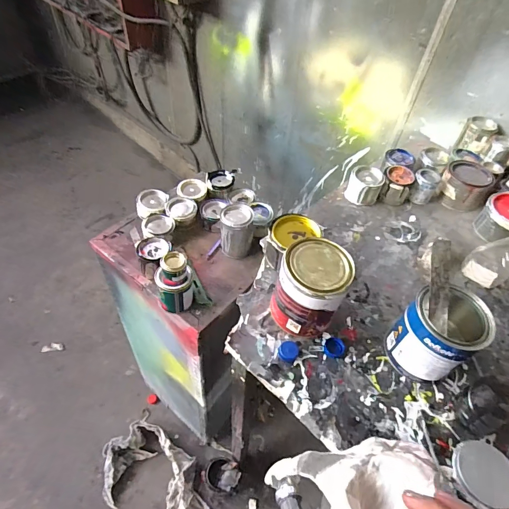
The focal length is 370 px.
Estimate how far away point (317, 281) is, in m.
0.542
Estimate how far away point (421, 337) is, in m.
0.515
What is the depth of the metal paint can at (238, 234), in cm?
82.3
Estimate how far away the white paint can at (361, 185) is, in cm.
82.6
